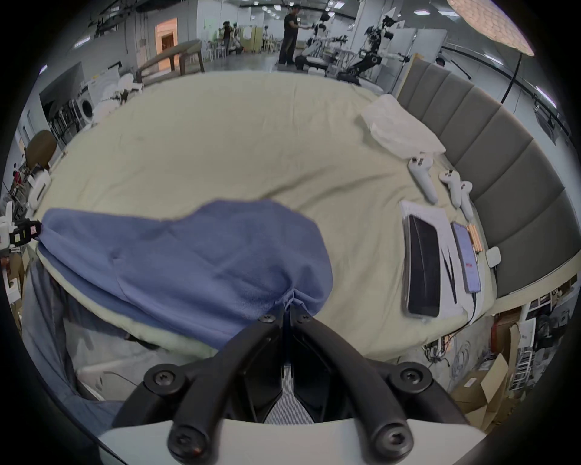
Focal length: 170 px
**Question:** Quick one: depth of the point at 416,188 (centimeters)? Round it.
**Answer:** 31 cm

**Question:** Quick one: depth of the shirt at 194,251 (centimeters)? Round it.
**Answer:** 18 cm

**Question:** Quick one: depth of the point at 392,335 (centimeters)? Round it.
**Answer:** 16 cm

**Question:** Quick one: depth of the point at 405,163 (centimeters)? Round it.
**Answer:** 35 cm

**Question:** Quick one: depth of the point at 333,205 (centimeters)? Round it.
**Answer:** 24 cm

